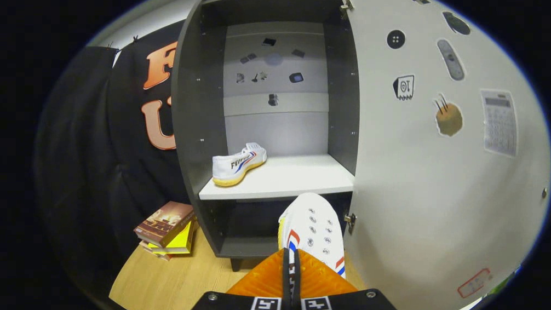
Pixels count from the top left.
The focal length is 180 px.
Which is at less depth: the wooden floor @ x=172, y=289 or the cabinet door @ x=430, y=201? Tell me briefly.
Answer:
The cabinet door sits closer.
Range to the pale back panel @ x=276, y=81? Tell me briefly.
Answer:
Looks like 54.4 centimeters.
Estimate the camera's range to the shoe cabinet @ x=194, y=108. Tell me briefly.
Answer:
I'd estimate 34.7 centimeters.
Estimate depth: the white shelf @ x=298, y=179. Tell me briefly.
Answer:
Approximately 37.8 centimeters.
Who's closer to the camera, the surface at x=203, y=222 or the surface at x=402, y=107? Tell me briefly.
Answer:
The surface at x=402, y=107 is nearer.
